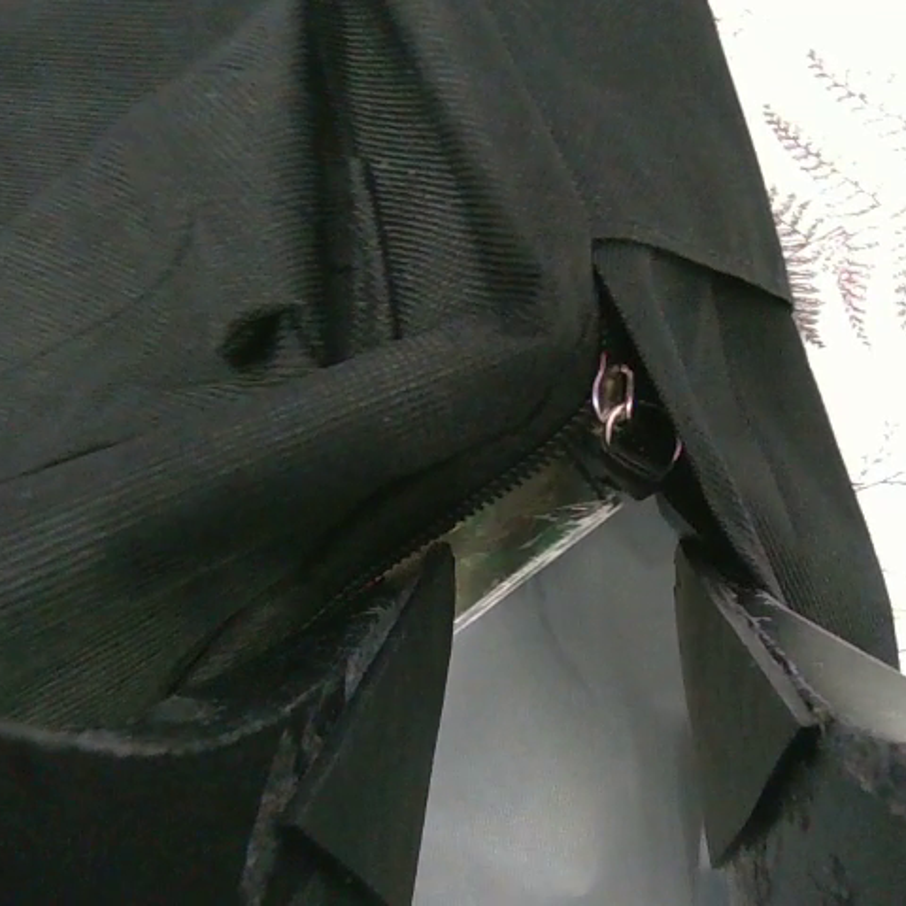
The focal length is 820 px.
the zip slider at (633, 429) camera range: 13.5 centimeters.
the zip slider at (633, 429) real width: 1.2 centimeters.
